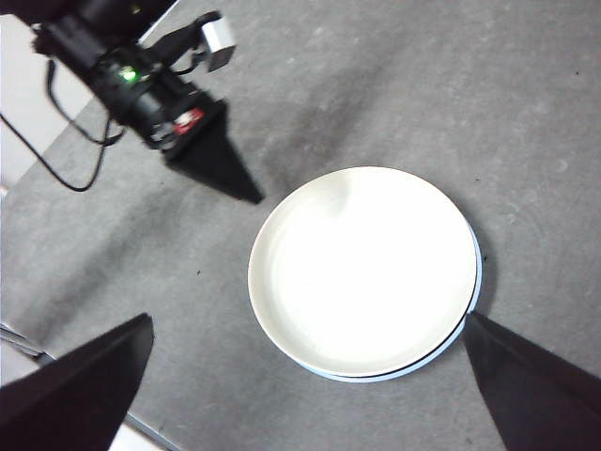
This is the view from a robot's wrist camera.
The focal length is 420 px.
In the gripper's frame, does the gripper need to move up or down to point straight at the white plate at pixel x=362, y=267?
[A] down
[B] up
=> A
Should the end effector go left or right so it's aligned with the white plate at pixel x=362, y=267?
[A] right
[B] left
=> A
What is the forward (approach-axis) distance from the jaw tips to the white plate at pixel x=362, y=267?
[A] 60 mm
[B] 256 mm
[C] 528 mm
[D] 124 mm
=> B
